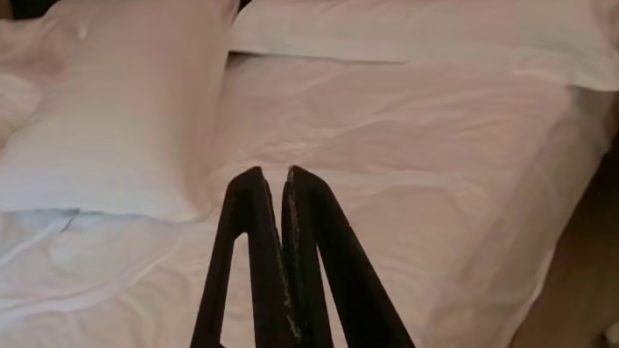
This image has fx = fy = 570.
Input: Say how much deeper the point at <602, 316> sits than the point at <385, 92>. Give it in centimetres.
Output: 24.9
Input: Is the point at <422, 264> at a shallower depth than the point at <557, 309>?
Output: Yep
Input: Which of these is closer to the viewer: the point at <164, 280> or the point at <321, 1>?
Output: point at <164, 280>
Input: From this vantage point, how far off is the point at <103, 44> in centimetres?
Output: 116.6
